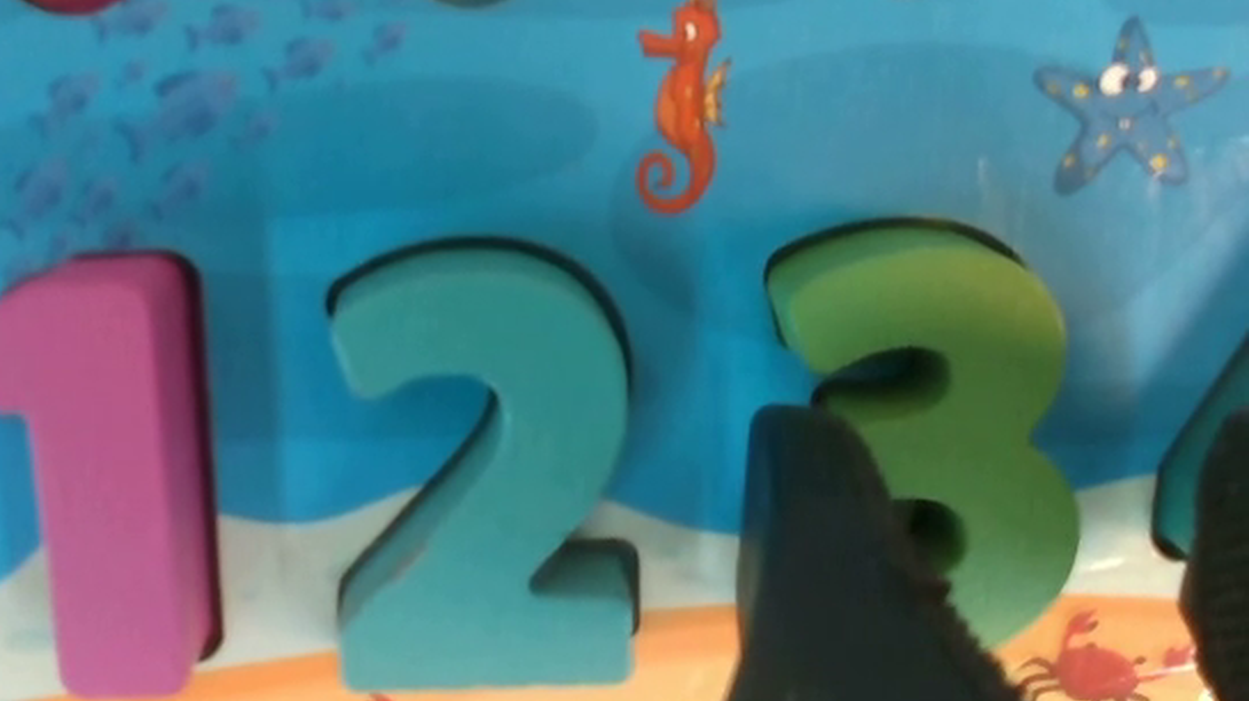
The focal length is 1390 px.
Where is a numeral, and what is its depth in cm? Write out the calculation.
Position in the image: (466, 594)
Opposite edges: (476, 247), (489, 686)
Span in pixels = √((489 - 476)² + (686 - 247)²) = 439 px
Real span ≈ 3.9 cm
Depth = focal length · real span / span in pixels = 1390 · 3.9 / 439 = 12.3 cm
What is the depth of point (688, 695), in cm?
13.3
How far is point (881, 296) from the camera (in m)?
0.118
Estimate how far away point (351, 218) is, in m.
0.120
